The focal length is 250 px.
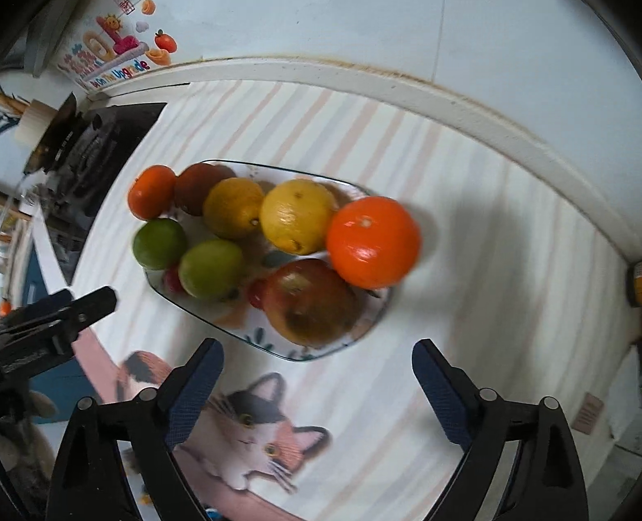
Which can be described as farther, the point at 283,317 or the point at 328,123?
the point at 328,123

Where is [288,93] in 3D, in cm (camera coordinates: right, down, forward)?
(-4.3, -23.2, 29.5)

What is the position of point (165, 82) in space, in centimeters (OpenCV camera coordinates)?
(-33.5, -39.7, 37.2)

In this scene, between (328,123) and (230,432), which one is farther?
(328,123)

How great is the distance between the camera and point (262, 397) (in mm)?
211

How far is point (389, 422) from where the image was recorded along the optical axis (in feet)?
0.615

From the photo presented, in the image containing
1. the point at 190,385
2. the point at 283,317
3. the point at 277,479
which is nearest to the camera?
the point at 190,385

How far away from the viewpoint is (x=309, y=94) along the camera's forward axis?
11.32 inches

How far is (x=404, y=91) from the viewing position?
233 mm

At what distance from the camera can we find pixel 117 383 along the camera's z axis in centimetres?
24.0

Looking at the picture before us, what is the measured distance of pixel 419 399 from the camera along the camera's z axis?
18.8cm

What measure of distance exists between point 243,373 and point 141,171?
348mm

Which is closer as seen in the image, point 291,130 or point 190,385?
point 190,385

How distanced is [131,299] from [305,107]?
1.108ft

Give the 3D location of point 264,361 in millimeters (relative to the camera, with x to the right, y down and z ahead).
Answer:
(-53, 93, 219)

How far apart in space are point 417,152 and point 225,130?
24.7 centimetres

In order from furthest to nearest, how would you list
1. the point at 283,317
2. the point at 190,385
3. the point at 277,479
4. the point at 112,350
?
the point at 112,350 → the point at 277,479 → the point at 283,317 → the point at 190,385

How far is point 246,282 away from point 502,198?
28.0 centimetres

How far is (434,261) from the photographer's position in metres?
0.215

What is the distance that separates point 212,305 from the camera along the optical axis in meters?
0.222

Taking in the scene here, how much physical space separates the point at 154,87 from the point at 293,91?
411 mm

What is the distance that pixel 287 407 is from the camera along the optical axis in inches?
8.07

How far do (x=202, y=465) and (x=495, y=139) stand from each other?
0.509 meters
